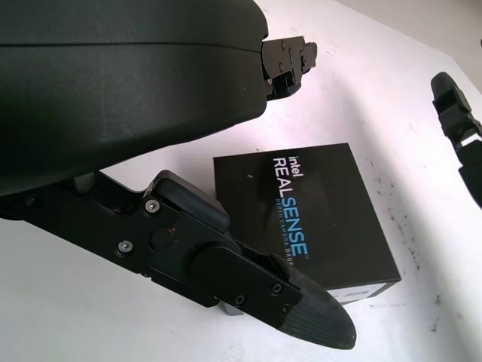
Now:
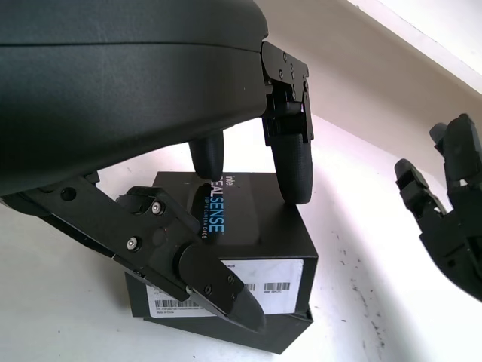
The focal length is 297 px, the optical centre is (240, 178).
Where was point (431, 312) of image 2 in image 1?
[455, 223]
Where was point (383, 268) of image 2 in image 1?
[414, 188]
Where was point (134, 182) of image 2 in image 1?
[175, 155]
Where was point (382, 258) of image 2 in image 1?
[412, 177]
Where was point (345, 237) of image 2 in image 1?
[378, 162]
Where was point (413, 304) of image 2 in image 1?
[440, 219]
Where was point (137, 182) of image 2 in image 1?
[178, 154]
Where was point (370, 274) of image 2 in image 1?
[404, 198]
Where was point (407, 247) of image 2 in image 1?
[433, 158]
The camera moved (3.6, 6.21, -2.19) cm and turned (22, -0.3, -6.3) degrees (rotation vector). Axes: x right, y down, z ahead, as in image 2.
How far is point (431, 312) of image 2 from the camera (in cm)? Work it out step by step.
Same point in image 1: (455, 223)
Lens distortion: small
Corrected for the turn = (455, 223) rotated by (-22, 0.3, 6.3) degrees = (480, 384)
Shift in y = 384 - 312 = 72 px
Pixels from centre = 384 - 178 = 206 px
Depth = (focal length × move down - pixels from centre × move ahead) / shift = (297 × 6.21 - 206 × (-2.19)) / 72 = (1844.37 - (-451.14)) / 72 = 2295.51 / 72 = 31.9 cm
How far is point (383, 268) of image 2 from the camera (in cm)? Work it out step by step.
Same point in image 1: (414, 188)
Lens distortion: small
Corrected for the turn = (414, 188) rotated by (-22, 0.3, 6.3) degrees = (426, 332)
Shift in y = 332 - 268 = 64 px
Pixels from centre = 332 - 178 = 154 px
Depth = (focal length × move down - pixels from centre × move ahead) / shift = (297 × 6.21 - 154 × (-2.19)) / 64 = (1844.37 - (-337.26)) / 64 = 2181.63 / 64 = 34.1 cm
